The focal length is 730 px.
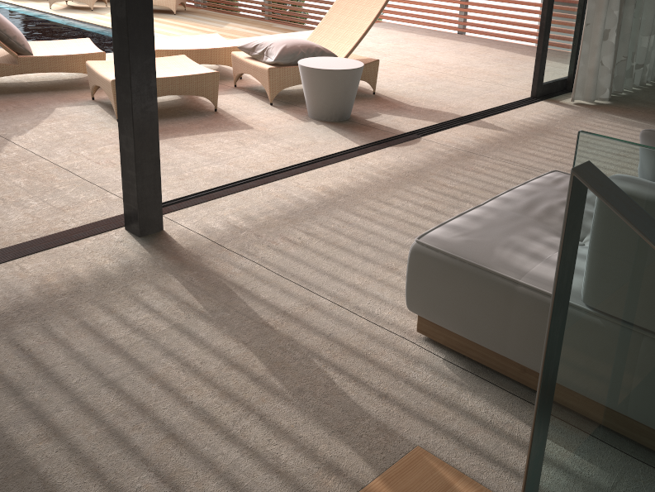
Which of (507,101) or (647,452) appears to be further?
(507,101)

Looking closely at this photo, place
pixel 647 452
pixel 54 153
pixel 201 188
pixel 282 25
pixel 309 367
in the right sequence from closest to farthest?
1. pixel 647 452
2. pixel 309 367
3. pixel 201 188
4. pixel 54 153
5. pixel 282 25

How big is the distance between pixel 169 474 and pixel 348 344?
0.79m

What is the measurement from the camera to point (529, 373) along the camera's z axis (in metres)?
2.29

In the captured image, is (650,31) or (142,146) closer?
(142,146)

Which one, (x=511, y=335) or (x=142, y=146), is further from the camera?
(x=142, y=146)

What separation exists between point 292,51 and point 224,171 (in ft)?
5.80

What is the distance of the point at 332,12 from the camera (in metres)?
6.17

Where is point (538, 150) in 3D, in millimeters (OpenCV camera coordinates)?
(1354, -609, 4623)

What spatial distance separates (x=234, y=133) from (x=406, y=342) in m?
2.66

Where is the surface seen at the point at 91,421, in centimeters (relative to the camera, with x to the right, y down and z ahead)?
(-67, 49, 214)

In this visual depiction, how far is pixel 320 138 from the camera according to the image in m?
4.78

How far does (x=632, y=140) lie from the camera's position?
16.1 ft

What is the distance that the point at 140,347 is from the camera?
2.48m

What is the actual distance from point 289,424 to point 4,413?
81 cm

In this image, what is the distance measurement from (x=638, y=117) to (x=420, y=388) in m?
4.09

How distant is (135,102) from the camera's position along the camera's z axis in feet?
9.85

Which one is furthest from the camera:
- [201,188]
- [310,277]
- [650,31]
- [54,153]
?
[650,31]

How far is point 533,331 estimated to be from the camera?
217cm

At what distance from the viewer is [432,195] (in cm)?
384

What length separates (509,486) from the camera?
1.95 m

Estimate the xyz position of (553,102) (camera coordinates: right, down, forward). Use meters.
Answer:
(1.86, -1.18, 5.87)

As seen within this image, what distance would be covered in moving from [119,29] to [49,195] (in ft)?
3.81
